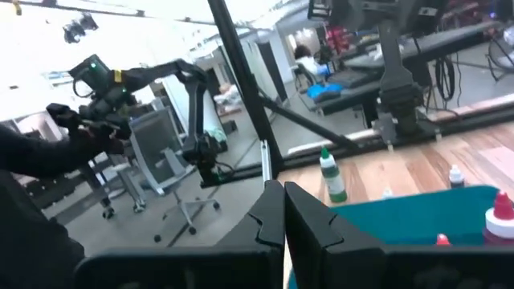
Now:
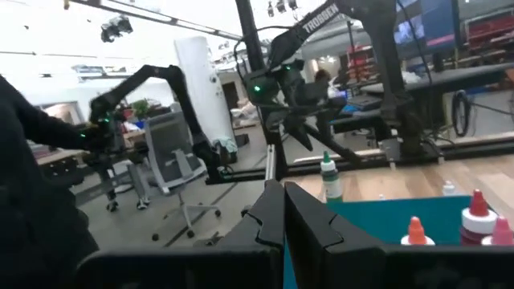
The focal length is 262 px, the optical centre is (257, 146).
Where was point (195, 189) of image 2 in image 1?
[190, 185]
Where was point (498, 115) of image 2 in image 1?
[476, 70]
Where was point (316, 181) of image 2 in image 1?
[313, 172]
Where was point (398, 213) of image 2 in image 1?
[409, 211]
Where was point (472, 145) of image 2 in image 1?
[468, 117]
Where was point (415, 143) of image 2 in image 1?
[410, 121]
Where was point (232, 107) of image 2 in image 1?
[215, 95]
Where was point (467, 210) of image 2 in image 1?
[490, 212]
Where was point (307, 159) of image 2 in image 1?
[301, 149]
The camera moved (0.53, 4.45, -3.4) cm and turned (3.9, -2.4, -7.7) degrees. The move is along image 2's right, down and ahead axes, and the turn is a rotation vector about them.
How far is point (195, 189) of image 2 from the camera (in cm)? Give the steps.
In image 1: (190, 185)
Lens distortion: small
Without the rotation = (190, 185) rotated by (-3.9, 2.4, 7.7) degrees = (195, 194)
Parallax in y = 194 - 189 = 5 px, too small to triangulate
Depth by eye ≈ 365.7 cm
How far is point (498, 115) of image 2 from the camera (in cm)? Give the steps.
In image 1: (476, 70)
Lens distortion: small
Without the rotation = (476, 70) rotated by (-3.9, 2.4, 7.7) degrees = (499, 118)
Parallax in y = 118 - 115 = 3 px, too small to triangulate
Depth by eye ≈ 320.3 cm
